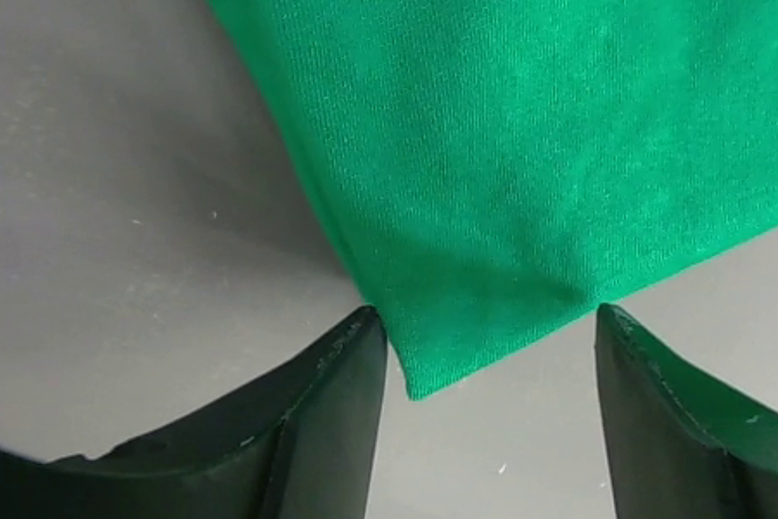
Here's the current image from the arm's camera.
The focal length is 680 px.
Query: How far do I need to slide sideways to line up with the green cloth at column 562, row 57, in mm?
Result: 13 millimetres right
Query: How far forward of the tool tip is the green cloth, along the tool axis?
(A) 21 millimetres
(B) 46 millimetres
(C) 99 millimetres
Result: A
